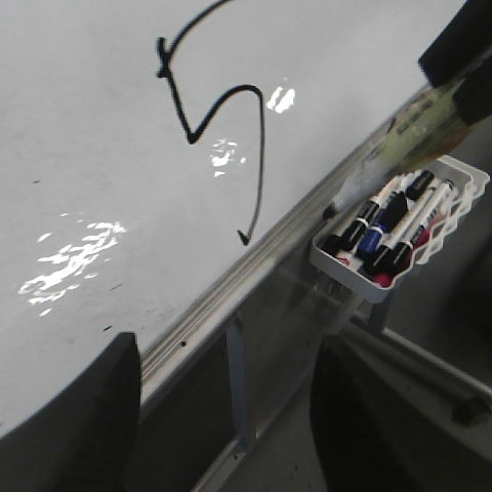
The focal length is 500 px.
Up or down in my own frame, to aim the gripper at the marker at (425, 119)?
Up

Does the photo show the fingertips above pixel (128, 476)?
Yes

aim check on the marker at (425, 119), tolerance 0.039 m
No

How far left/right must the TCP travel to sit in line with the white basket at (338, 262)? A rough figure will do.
Right 0.10 m

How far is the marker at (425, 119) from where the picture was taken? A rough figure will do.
0.21 m

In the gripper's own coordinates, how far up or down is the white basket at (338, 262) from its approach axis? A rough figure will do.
Down 0.12 m

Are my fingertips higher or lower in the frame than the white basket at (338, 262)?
Lower

